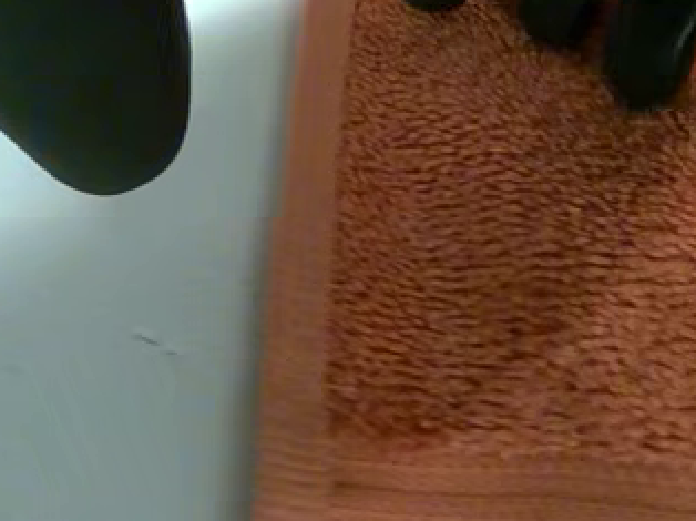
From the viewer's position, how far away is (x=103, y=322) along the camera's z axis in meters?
0.132

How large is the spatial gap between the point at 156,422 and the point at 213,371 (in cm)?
1.1

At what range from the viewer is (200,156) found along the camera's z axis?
148mm

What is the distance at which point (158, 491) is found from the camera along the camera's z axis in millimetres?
125

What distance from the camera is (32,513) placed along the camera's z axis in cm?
12.0

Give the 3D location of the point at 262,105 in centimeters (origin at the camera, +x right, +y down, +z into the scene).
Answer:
(-1.5, -2.7, 15.3)

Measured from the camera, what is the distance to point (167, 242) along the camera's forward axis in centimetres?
14.0

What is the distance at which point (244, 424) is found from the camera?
131 millimetres

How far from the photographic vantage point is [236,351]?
135 mm

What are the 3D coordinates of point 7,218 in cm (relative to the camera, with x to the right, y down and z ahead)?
(-4.9, -0.6, 13.4)

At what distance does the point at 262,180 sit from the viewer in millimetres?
148

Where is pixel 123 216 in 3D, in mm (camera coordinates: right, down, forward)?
(-34, -7, 139)

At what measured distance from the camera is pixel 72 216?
5.39 inches
